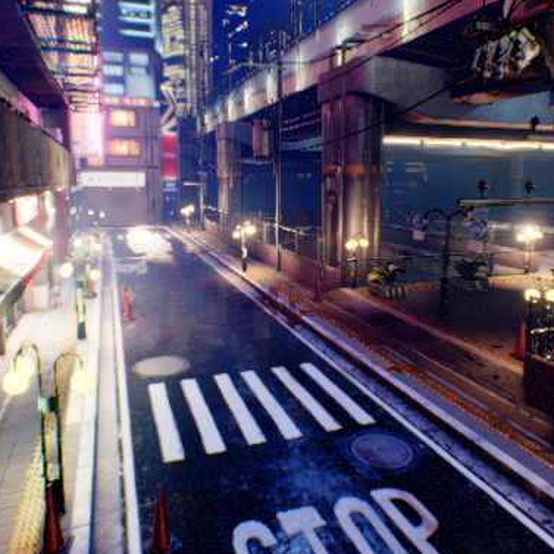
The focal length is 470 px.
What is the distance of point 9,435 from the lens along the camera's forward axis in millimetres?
8493

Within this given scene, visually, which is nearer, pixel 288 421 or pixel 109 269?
pixel 288 421

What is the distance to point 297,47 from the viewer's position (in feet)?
81.4

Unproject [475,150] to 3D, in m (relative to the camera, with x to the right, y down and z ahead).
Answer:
(19.96, -12.84, 46.49)

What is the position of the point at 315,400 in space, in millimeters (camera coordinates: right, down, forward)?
(825, 2615, 10347)

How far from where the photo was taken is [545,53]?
21.7 feet

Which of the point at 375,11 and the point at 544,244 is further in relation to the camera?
the point at 544,244

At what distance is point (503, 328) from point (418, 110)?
9.56m

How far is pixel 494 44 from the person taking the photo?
20.8 ft

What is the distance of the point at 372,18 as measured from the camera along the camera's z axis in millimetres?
17831

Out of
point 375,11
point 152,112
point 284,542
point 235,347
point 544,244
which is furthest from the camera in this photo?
point 152,112

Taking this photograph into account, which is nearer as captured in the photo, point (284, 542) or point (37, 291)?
point (284, 542)

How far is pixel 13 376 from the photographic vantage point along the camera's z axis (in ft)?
18.9

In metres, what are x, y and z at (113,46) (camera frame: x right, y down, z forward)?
(-24.74, -35.17, 68.94)

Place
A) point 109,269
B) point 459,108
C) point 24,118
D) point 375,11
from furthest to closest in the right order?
point 109,269 > point 459,108 > point 375,11 > point 24,118

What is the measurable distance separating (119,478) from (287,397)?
3.93 meters

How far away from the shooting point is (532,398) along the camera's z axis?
9.55 m

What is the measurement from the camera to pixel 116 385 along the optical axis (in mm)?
10995

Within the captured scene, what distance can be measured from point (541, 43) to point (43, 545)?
9403mm

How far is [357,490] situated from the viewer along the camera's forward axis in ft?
24.5

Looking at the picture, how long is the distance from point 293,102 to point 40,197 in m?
17.7

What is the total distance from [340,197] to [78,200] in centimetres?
2559

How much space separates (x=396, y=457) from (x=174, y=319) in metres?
9.68
